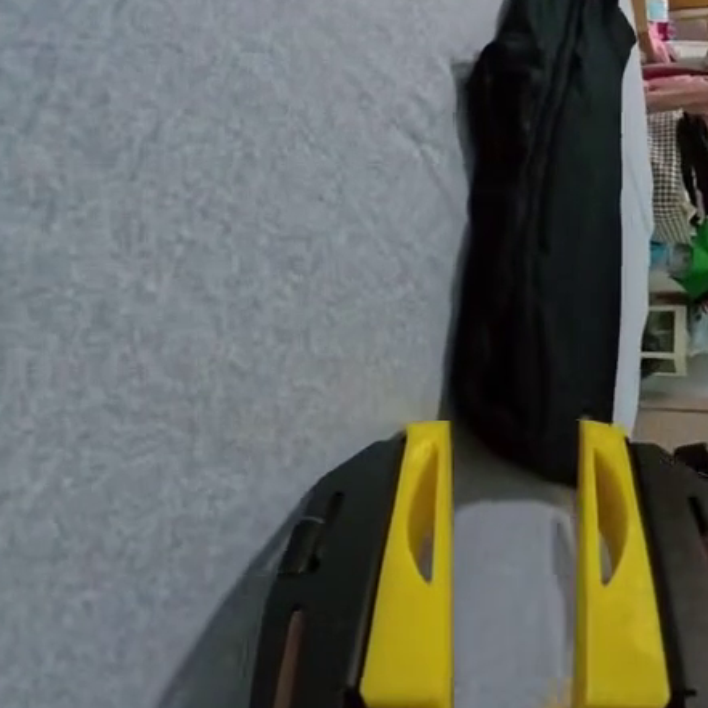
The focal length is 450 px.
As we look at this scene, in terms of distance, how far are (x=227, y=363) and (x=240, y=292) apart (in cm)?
1.8

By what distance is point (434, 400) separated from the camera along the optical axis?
0.178m

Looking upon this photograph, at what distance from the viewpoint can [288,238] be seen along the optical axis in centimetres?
12.8

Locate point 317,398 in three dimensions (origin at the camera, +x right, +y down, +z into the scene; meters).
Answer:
(-0.011, 0.013, 0.135)

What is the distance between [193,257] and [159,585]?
74mm

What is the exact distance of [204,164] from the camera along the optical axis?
109 mm

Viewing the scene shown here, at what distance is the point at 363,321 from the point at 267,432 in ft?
0.161

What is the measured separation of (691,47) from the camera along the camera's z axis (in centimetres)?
155.0

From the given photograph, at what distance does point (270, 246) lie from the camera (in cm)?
12.4

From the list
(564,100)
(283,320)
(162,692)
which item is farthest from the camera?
(564,100)

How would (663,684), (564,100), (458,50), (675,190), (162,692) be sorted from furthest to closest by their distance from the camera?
(675,190) → (564,100) → (458,50) → (162,692) → (663,684)

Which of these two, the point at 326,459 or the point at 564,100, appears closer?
the point at 326,459

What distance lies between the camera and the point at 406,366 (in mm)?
166

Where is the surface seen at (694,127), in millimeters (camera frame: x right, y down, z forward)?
(1073, -857, 1178)

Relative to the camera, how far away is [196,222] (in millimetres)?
108

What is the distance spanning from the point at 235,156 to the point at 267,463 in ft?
0.259

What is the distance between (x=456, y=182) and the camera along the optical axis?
190 millimetres

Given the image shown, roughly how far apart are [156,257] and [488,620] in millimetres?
223

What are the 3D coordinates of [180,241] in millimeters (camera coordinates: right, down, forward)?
(-41, -26, 105)

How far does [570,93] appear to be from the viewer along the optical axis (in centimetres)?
25.6

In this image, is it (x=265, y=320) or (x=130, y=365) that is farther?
(x=265, y=320)

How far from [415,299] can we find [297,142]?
0.231 feet

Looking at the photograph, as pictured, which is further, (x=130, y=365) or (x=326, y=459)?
(x=326, y=459)
